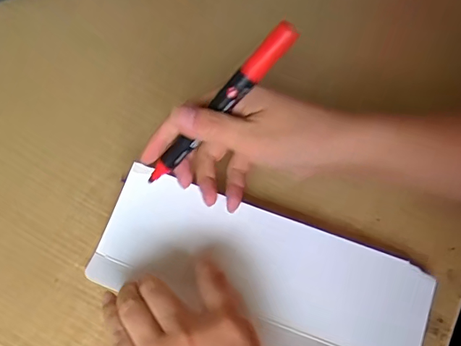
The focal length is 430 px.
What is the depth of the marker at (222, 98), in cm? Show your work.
Opposite edges: (292, 26), (151, 182)
Real size parallel to the image plane ~ 15.5 cm
Apparent size = sqrt((292 - 151)**2 + (182 - 26)**2) = 210 px
Distance = focal length * real size / apparent size = 430 * 15.5 / 210 = 31.7 cm
